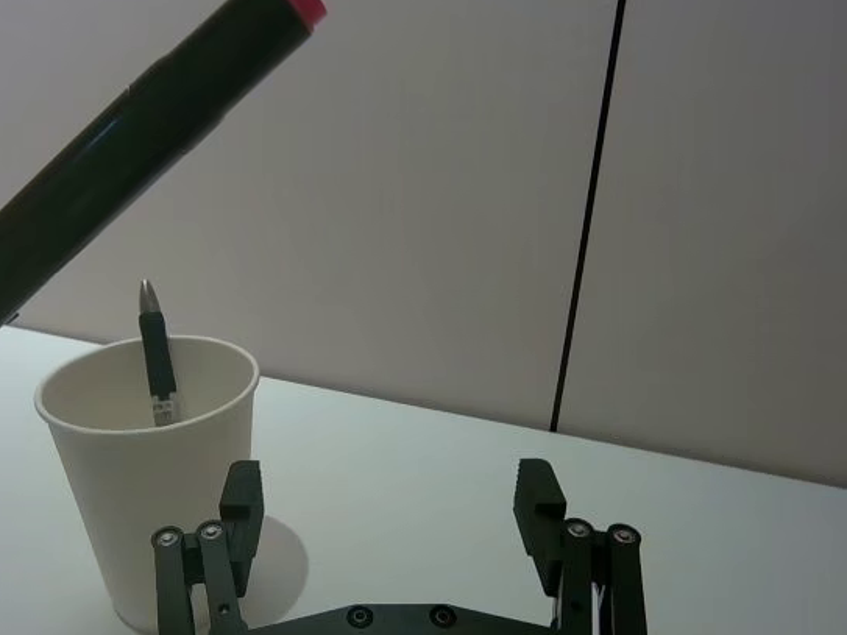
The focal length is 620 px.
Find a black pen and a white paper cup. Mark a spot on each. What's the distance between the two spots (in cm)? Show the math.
Black pen: pixel (163, 383), depth ≈ 28.0 cm
White paper cup: pixel (141, 476), depth ≈ 22.3 cm
Gap in the image plane ≈ 3.2 cm
Depth gap = 28.0 - 22.3 = 5.7 cm
Total distance = √(gap in the image plane² + depth gap²) = √(3.2² + 5.7²) = 6.5 cm
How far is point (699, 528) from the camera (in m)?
0.34
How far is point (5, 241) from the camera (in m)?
0.12
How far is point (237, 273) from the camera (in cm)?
48.3
